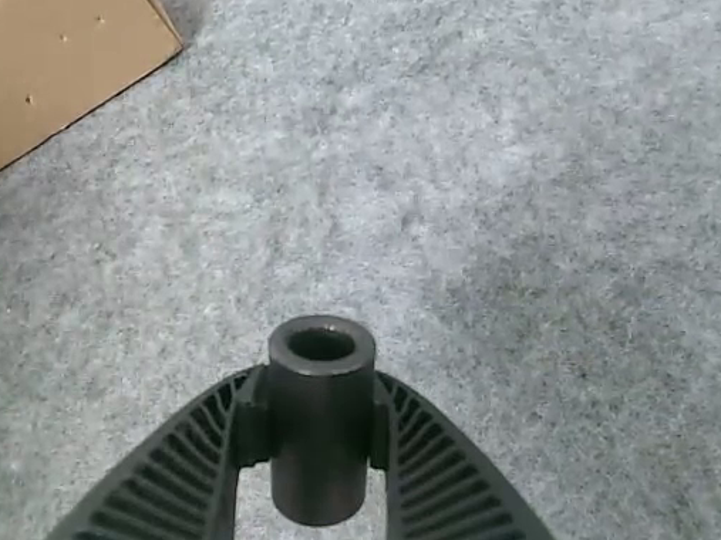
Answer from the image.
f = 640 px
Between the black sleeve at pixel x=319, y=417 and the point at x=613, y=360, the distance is 12.5 cm.
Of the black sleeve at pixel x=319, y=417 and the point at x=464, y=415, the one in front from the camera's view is the black sleeve at pixel x=319, y=417.
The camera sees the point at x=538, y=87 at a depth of 24.2 cm.
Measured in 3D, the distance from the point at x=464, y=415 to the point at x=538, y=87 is 12.5 cm.
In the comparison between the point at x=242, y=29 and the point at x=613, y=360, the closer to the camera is the point at x=613, y=360.
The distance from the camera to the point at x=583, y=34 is 24.4 cm.
